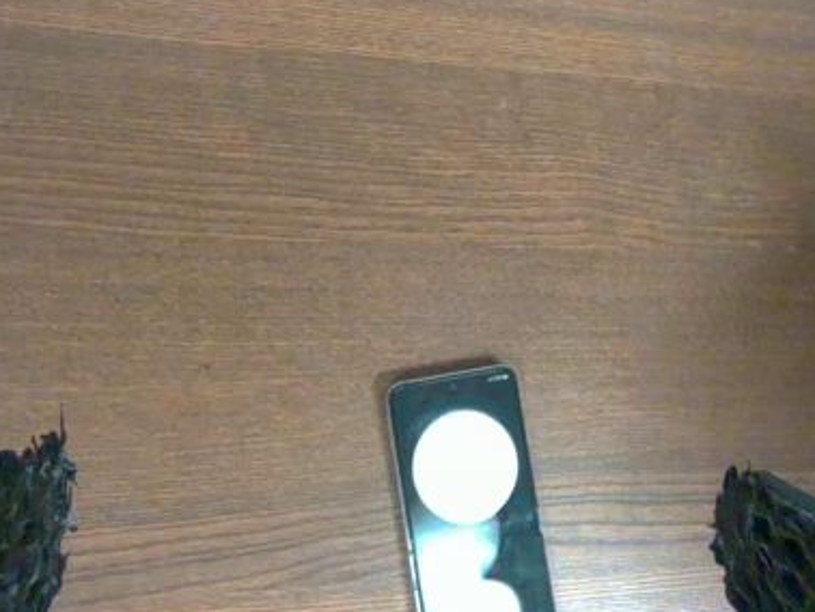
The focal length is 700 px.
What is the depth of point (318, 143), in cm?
37.9
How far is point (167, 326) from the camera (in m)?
0.344
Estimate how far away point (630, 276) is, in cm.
41.3
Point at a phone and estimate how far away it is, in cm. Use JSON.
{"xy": [460, 447], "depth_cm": 36.6}
